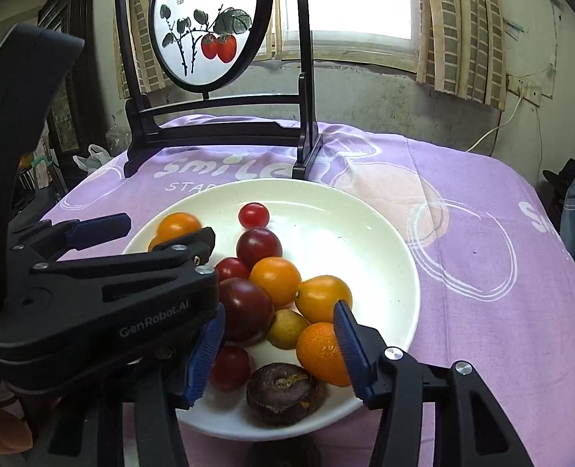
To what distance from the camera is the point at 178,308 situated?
75mm

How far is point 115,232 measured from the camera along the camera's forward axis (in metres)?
0.153

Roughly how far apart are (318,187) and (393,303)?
0.486 ft

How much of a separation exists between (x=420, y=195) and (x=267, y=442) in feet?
0.990

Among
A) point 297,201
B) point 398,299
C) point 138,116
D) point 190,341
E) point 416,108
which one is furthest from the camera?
point 416,108

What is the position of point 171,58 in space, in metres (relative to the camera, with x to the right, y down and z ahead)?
(-0.209, -0.325, 0.337)

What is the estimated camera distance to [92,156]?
86.9 centimetres

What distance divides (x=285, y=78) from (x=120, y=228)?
93.1 cm

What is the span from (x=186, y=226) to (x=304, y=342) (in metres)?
0.118

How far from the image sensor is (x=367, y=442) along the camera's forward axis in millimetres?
111

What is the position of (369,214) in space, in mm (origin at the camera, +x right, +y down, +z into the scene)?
(79, -19, 234)

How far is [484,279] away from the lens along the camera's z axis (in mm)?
188

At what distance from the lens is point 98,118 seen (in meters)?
1.084

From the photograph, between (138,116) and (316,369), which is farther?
(138,116)

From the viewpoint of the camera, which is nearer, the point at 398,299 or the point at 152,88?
the point at 398,299

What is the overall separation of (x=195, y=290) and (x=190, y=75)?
41.3 cm

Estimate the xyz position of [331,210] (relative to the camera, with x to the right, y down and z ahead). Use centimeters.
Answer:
(4.6, -2.4, 25.8)

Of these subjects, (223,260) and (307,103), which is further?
(307,103)

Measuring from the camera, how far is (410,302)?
15.8 centimetres

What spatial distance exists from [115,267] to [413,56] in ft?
3.309

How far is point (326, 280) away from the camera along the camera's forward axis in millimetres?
162

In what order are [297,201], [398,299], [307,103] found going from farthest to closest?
[307,103] > [297,201] > [398,299]

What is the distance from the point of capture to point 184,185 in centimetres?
33.5
